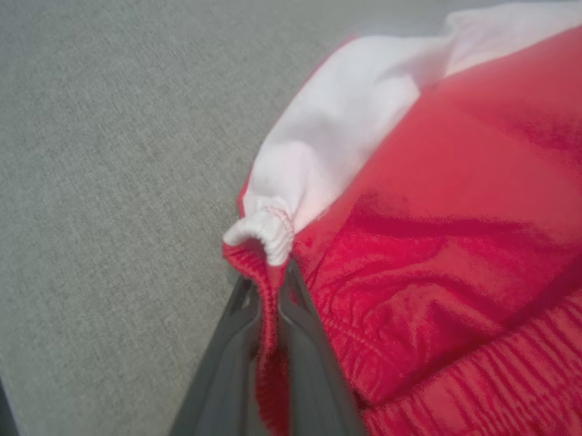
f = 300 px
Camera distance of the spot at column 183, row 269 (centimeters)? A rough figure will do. Maybe 11 centimeters.
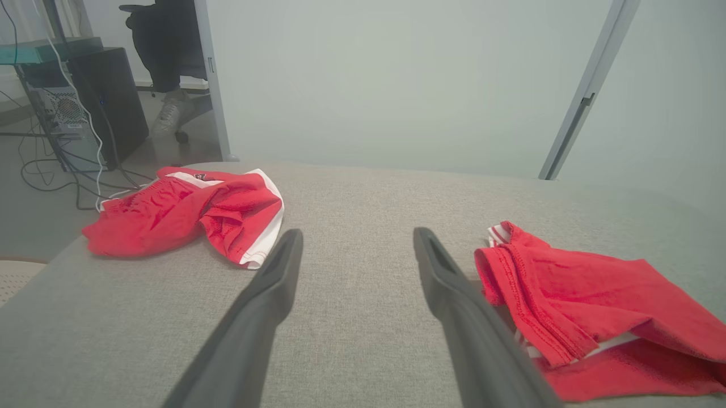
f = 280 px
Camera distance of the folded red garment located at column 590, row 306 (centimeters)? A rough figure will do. Maybe 23 centimeters.
